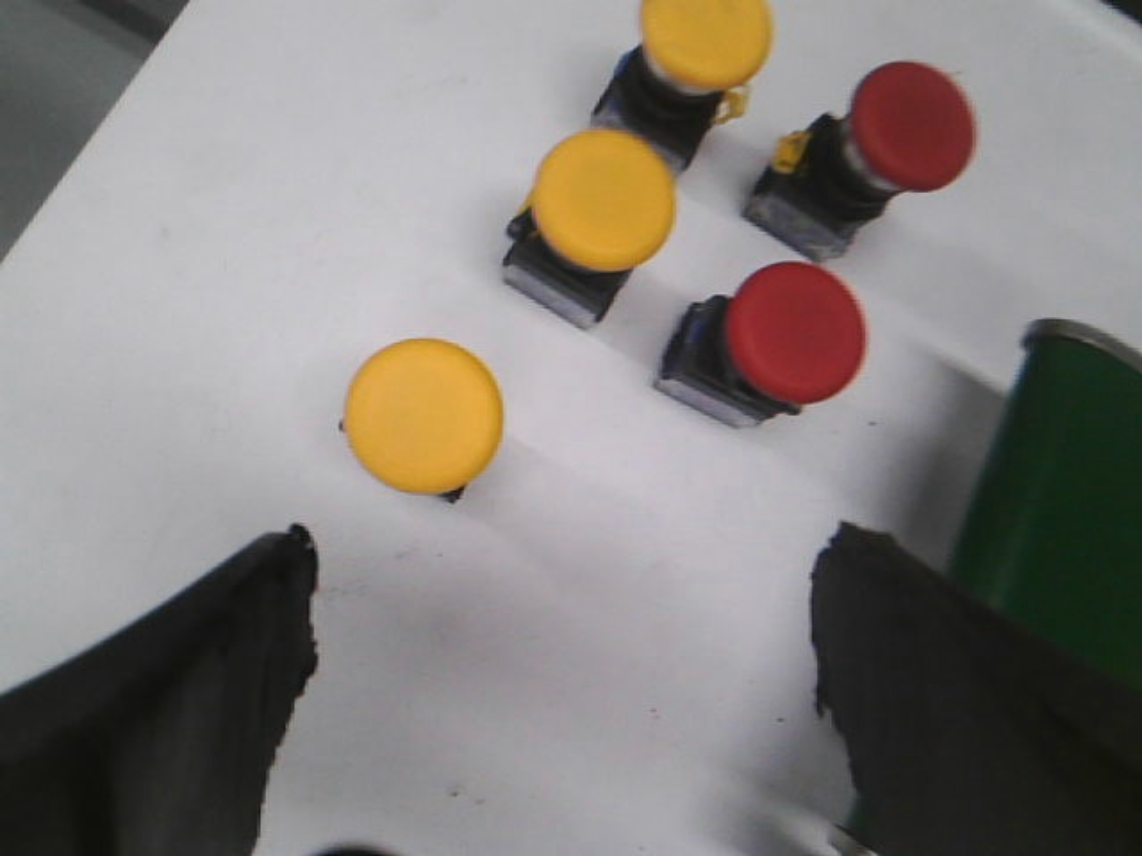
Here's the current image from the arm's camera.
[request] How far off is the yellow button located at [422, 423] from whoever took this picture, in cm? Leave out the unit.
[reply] 20.9
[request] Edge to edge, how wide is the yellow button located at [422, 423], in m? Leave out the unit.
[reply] 0.037
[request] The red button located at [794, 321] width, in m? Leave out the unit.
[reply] 0.038
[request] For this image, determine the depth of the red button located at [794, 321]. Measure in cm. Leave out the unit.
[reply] 23.3
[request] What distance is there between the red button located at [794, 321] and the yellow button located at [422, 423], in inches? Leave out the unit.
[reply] 4.0
